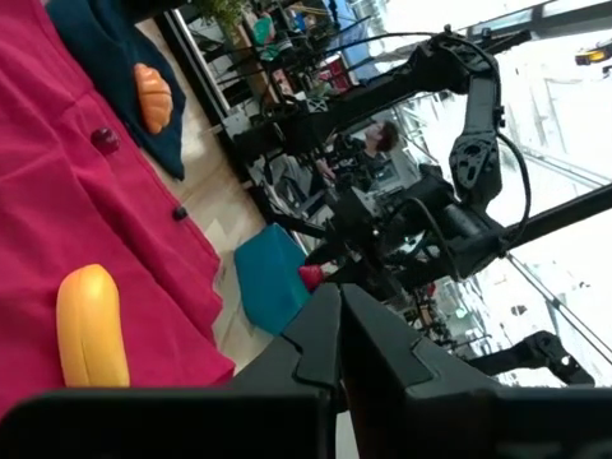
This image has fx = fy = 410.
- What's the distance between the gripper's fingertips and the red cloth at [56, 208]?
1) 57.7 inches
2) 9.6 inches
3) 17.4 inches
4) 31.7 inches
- 2
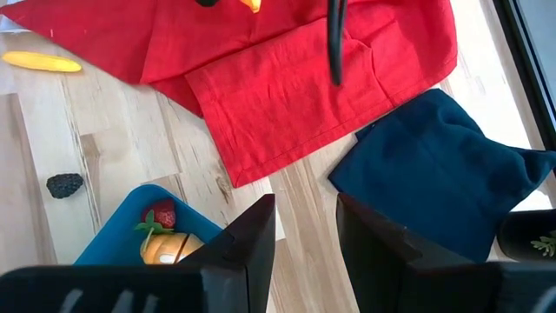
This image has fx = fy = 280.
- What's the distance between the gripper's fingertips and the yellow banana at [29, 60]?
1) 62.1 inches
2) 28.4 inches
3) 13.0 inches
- 3
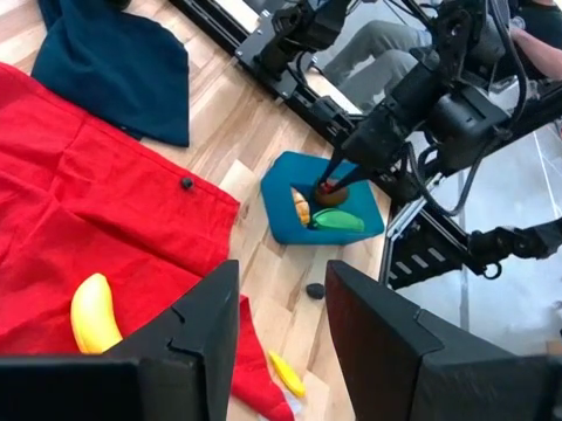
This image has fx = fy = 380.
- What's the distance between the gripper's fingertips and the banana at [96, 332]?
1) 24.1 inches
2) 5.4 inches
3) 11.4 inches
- 3
